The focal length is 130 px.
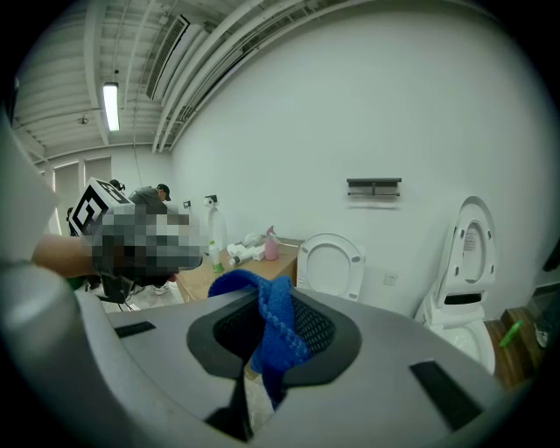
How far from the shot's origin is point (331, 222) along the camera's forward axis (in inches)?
34.74

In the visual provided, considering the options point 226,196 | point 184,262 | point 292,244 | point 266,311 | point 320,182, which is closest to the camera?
point 266,311

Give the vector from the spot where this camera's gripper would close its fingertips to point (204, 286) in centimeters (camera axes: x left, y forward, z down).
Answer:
(37.0, 46.9, 26.8)

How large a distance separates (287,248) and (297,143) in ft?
2.577

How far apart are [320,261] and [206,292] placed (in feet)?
1.967

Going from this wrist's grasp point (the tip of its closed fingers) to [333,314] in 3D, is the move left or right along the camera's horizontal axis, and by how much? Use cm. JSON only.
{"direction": "right", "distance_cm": 3.6}

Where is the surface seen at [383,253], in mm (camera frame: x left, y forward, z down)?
(-669, 709, 196)

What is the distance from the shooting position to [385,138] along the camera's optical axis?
1.839 feet

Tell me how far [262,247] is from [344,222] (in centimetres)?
58.4

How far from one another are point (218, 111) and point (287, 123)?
3.869 ft

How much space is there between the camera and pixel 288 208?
106.5cm

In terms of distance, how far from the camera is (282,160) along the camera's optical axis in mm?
992

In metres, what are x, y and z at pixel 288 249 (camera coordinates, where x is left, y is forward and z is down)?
(-0.064, 0.942, 0.196)

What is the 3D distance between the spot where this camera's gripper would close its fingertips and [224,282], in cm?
4.2

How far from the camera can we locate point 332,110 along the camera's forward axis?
0.682m

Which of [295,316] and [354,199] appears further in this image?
[354,199]

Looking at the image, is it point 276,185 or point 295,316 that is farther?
point 276,185

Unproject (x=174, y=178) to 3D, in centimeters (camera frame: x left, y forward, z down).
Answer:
(274.6, 284.2, -115.0)

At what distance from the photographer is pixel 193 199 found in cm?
223.2

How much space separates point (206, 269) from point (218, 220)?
576mm

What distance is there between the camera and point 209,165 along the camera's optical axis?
5.419ft

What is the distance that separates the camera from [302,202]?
97.8cm

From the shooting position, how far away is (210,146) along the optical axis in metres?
1.560

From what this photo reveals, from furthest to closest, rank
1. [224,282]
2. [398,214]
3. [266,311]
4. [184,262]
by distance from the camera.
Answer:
[398,214] → [184,262] → [224,282] → [266,311]

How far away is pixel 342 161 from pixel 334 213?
34.6cm

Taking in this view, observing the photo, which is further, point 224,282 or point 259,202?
point 259,202

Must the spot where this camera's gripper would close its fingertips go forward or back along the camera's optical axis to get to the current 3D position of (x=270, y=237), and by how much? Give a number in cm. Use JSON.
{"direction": "forward", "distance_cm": 71.6}
